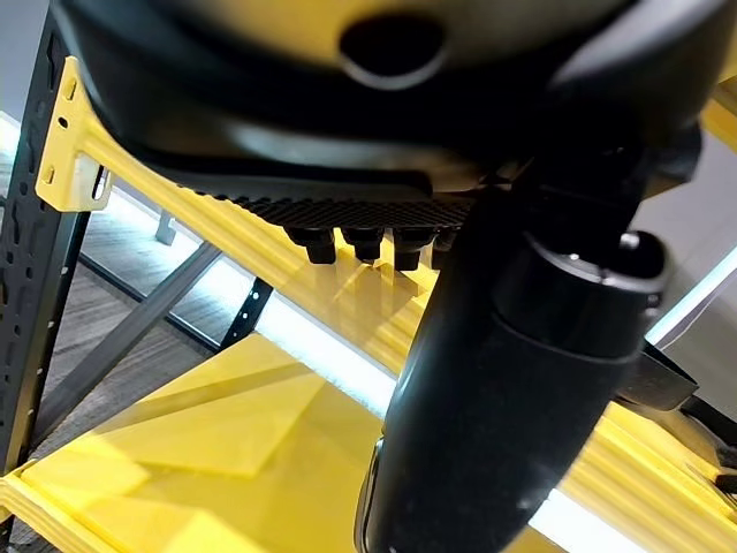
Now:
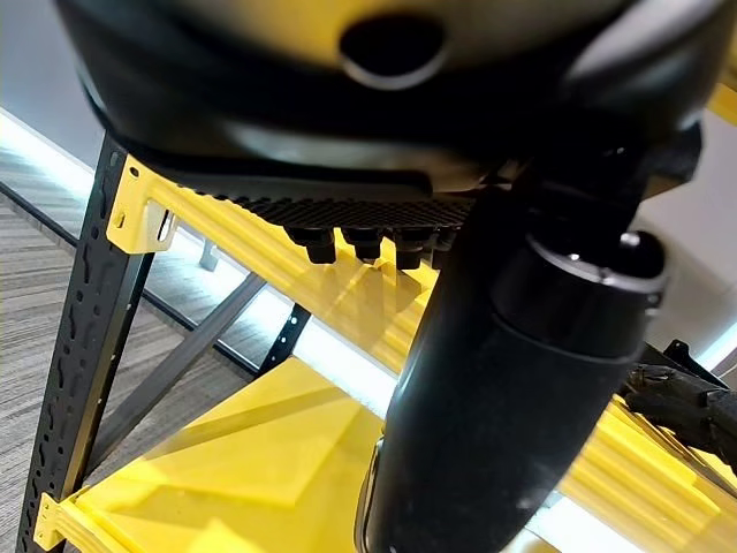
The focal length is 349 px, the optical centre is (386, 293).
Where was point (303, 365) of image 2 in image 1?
[266, 342]
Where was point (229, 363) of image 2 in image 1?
[190, 340]
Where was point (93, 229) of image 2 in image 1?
[22, 185]
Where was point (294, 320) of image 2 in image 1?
[255, 296]
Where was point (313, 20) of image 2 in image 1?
on the gripper
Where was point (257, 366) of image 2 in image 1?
[218, 343]
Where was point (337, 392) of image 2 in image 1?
[302, 368]
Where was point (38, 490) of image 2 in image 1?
out of view
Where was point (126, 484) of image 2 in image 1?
[74, 458]
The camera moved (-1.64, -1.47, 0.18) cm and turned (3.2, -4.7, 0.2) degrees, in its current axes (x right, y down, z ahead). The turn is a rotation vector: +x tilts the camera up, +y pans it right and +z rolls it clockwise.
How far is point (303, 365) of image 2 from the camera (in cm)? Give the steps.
Same point in image 1: (266, 342)
Lens distortion: small
Without the rotation = (266, 342) rotated by (-3.2, 4.7, -0.2) degrees = (296, 361)
Shift in x = 296 - 303 = -7 px, too small to triangulate
Depth: about 90.9 cm
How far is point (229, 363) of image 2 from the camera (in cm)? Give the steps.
Same point in image 1: (190, 340)
Lens distortion: small
Without the rotation = (190, 340) rotated by (-3.2, 4.7, -0.2) degrees = (225, 358)
Shift in y = 358 - 363 = -5 px, too small to triangulate
Depth: about 115.6 cm
